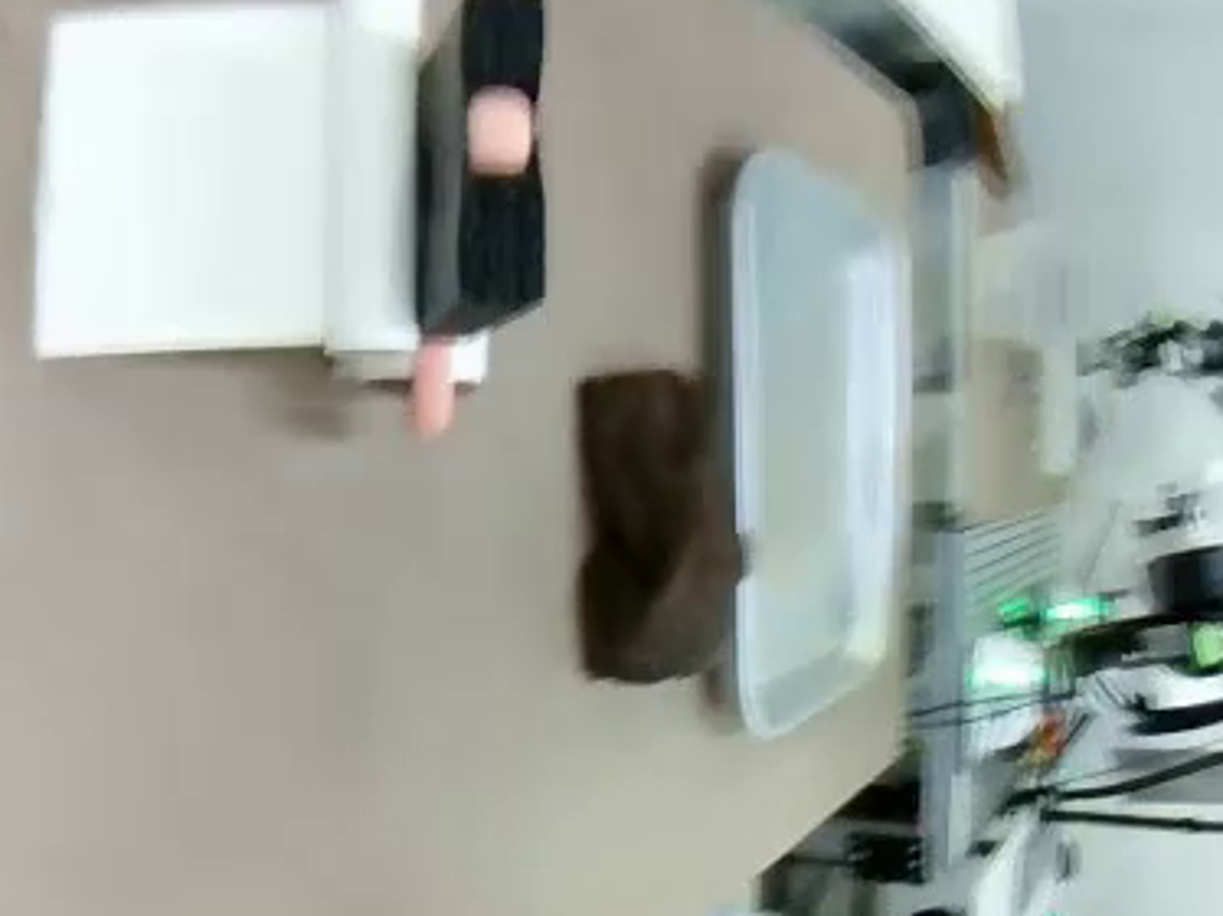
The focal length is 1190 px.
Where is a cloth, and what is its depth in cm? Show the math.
Location: (655, 528)
Edges: (658, 371), (658, 682)
Size in pixels = 682 - 371 = 311 px
Actual size ≈ 15.8 cm
Depth = focal length × actual size / size in pixels = 1190 × 15.8 / 311 = 60.5 cm
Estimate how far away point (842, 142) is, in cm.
87.4
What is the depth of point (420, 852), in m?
0.487
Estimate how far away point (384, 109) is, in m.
0.312
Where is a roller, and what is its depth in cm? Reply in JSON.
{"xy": [479, 155], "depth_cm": 26.4}
